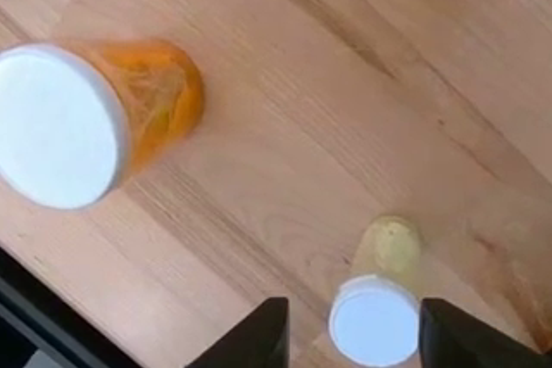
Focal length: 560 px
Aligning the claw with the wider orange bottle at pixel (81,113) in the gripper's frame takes seven centimetres left and three centimetres up.
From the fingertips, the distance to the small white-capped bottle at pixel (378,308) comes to four centimetres.
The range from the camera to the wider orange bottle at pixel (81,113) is fourteen centimetres.
